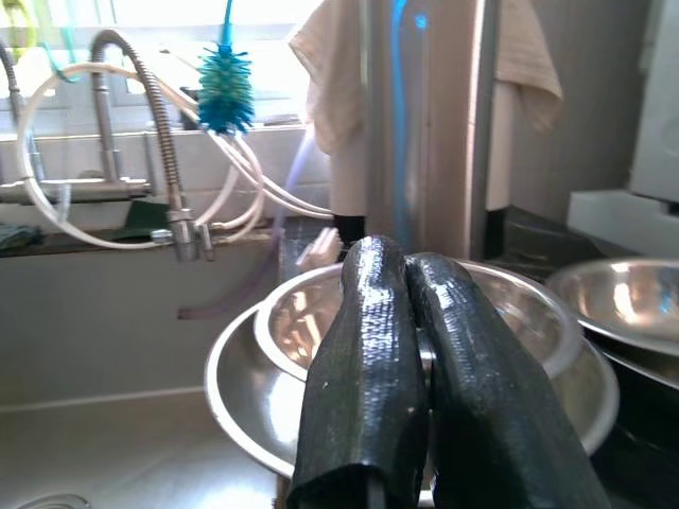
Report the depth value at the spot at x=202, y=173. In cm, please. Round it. Roughly 55 centimetres from the viewpoint.
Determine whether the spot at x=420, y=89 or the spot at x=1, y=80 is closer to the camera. The spot at x=420, y=89 is nearer the lens.
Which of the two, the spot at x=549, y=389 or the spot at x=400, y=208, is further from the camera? The more distant is the spot at x=400, y=208.
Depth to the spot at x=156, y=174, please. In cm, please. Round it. About 54 centimetres.
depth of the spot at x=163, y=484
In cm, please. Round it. 46 centimetres.
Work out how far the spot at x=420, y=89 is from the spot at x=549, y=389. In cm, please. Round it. Best guess: 31 centimetres.
